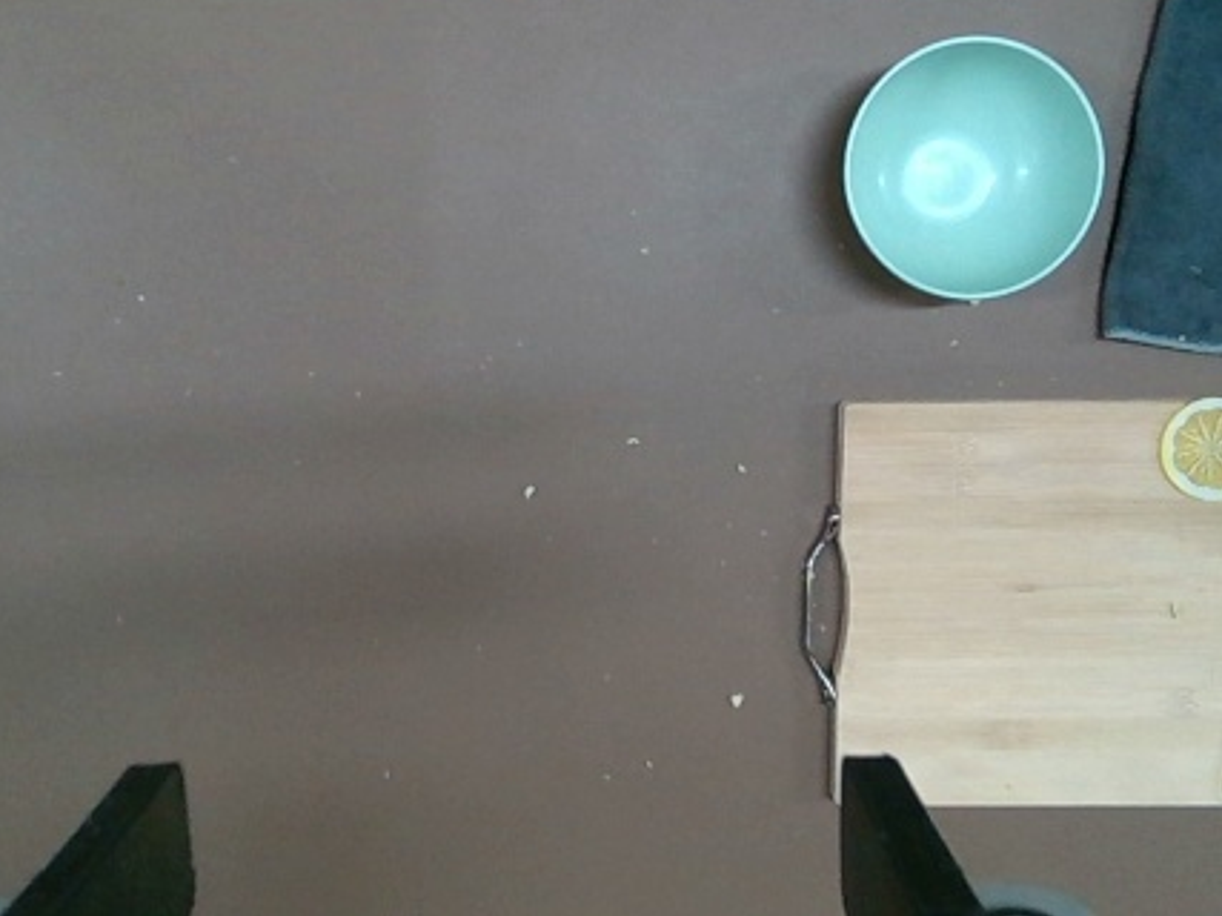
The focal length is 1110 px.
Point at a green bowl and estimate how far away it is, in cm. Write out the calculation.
Position in the image: (974, 153)
Edges: (881, 260), (1065, 76)
Apparent size = sqrt((1065 - 881)**2 + (260 - 76)**2) = 260 px
Physical size ~ 13.1 cm
Depth = focal length * physical size / apparent size = 1110 * 13.1 / 260 = 55.9 cm
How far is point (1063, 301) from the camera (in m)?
0.624
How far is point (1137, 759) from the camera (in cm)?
63.5
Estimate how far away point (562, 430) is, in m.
0.635
